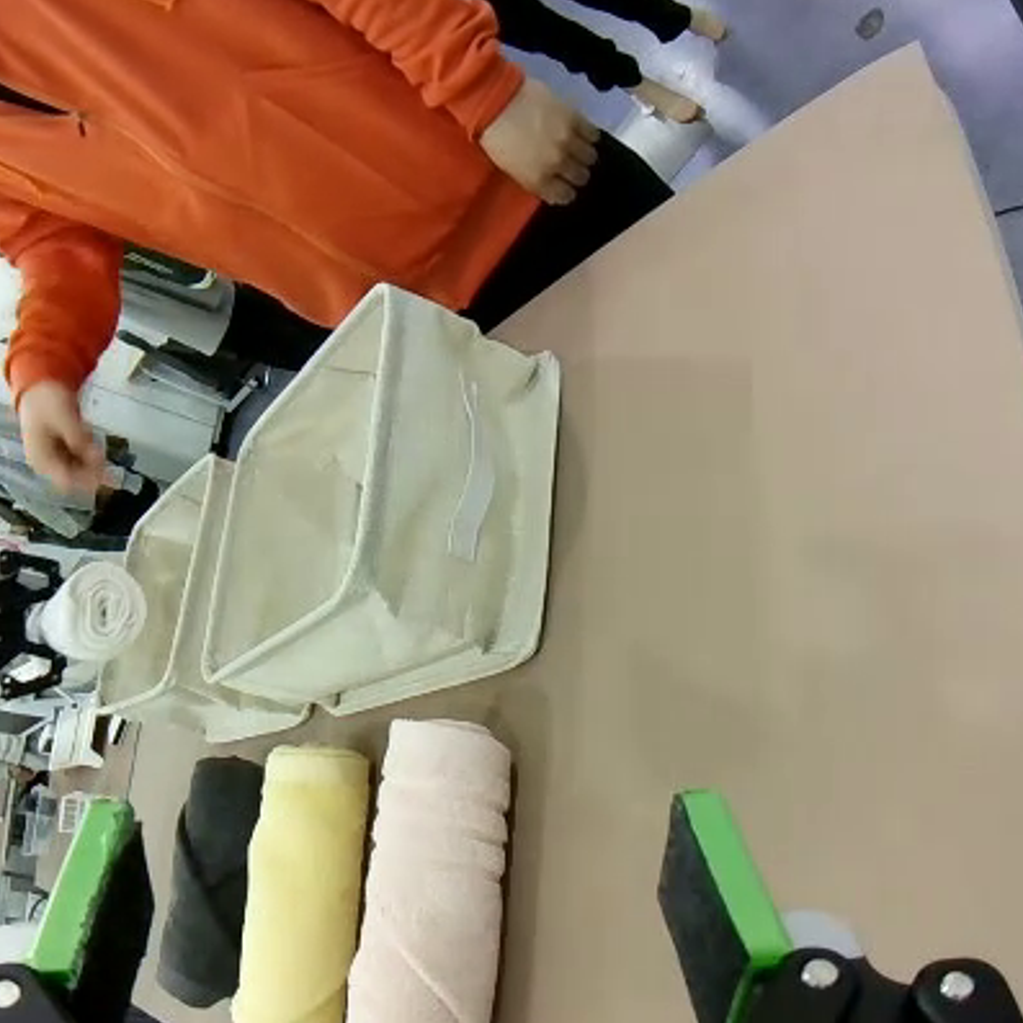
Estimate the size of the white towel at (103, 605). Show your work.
Actual size ~ 9.0 cm
Edges: (59, 650), (132, 577)
Size in pixels = sqrt((132 - 59)**2 + (650 - 577)**2) = 103 px
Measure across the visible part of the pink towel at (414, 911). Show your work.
Actual size ~ 7.5 cm
Edges: (367, 905), (502, 924)
Size in pixels = sqrt((502 - 367)**2 + (924 - 905)**2) = 136 px
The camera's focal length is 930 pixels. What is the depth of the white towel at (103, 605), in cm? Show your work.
Distance = focal length * actual size / size in pixels = 930 * 9.0 / 103 = 81.3 cm
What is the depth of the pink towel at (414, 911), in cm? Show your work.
Distance = focal length * actual size / size in pixels = 930 * 7.5 / 136 = 51.3 cm
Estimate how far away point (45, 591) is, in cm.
78.8
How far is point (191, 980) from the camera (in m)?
0.729
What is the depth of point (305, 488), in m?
0.792
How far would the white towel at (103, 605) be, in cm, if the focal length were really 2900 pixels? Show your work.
Distance = focal length * actual size / size in pixels = 2900 * 9.0 / 103 = 253.4 cm
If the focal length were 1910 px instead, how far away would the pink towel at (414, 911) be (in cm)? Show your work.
Distance = focal length * actual size / size in pixels = 1910 * 7.5 / 136 = 105.3 cm
